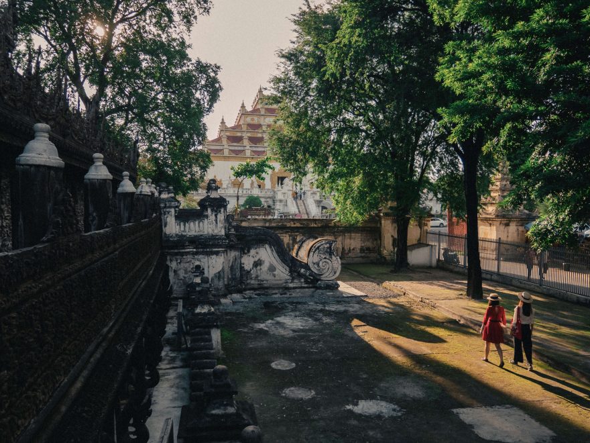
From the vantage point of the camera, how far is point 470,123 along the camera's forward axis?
289 inches

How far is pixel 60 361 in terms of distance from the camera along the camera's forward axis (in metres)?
1.80

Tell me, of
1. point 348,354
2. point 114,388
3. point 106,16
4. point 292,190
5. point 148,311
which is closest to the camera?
point 114,388

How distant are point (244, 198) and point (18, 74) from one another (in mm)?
48097

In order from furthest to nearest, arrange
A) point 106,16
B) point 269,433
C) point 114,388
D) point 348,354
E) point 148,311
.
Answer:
point 106,16
point 348,354
point 269,433
point 148,311
point 114,388

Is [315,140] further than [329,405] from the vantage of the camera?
Yes

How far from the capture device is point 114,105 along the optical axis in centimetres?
1673

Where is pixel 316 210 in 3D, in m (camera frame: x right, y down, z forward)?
(2.34, -1.18, 42.26)

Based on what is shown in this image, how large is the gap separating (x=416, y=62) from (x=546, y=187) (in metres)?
7.74

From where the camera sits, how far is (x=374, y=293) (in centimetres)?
1302

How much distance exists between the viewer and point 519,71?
6.38 m

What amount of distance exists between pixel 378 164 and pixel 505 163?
22.7ft

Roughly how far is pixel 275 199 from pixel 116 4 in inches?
1261

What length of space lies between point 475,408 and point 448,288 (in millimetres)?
8460

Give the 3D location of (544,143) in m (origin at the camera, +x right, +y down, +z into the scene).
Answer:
(4.03, -1.26, 6.34)

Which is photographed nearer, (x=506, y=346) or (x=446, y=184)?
(x=506, y=346)

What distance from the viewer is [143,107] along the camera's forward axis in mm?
15903

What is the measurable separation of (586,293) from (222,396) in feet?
38.8

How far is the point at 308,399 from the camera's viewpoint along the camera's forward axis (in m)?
5.77

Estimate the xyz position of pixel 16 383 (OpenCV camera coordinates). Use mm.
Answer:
(-973, 566, 1395)

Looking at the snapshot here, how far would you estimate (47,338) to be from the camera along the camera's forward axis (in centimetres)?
165

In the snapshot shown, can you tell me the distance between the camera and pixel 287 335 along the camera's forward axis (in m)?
8.74

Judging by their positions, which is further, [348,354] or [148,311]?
[348,354]
